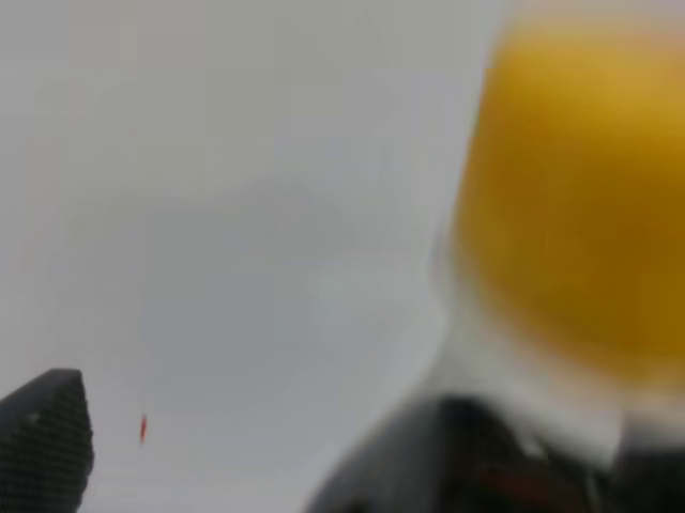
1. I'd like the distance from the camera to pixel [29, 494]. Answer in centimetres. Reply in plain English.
The camera sees pixel [29, 494] at a depth of 9.7 cm.
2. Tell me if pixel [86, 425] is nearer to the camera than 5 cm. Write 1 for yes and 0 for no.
0
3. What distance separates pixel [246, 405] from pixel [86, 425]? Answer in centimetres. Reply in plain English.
The distance from pixel [246, 405] to pixel [86, 425] is 17.9 cm.
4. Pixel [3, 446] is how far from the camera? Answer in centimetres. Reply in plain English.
From the lens, pixel [3, 446] is about 9.0 cm away.
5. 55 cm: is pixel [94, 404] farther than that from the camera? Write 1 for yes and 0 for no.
0
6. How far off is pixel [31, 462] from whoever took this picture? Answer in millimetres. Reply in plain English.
Relative to the camera, pixel [31, 462] sits at a depth of 97 mm.
